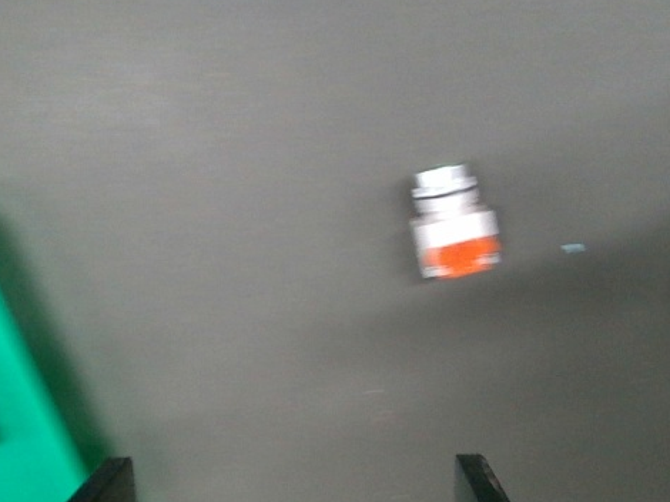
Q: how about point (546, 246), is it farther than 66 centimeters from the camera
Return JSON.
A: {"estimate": false}
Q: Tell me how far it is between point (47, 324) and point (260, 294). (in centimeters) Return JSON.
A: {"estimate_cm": 14.3}
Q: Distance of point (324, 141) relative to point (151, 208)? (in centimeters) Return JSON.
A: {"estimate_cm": 11.4}
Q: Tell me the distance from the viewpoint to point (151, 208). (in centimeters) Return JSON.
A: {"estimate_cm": 34.3}
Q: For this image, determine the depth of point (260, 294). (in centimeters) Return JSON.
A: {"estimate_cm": 35.5}
